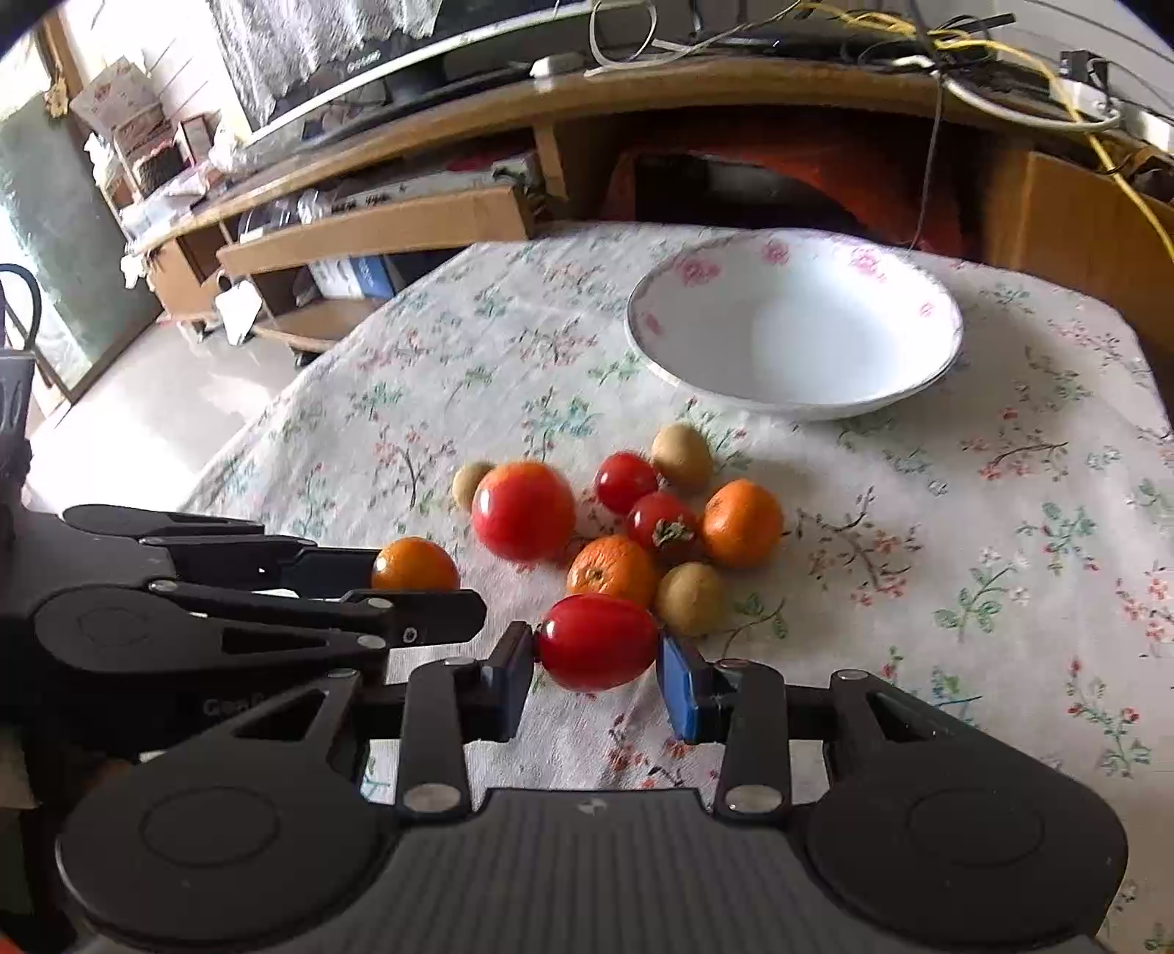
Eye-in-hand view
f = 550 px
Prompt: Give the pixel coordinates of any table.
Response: [991, 514]

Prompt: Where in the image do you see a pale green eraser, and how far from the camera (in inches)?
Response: There isn't a pale green eraser in this view.

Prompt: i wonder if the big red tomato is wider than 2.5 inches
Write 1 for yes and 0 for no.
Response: 0

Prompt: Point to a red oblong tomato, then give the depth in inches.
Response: [599, 643], 5.1 inches

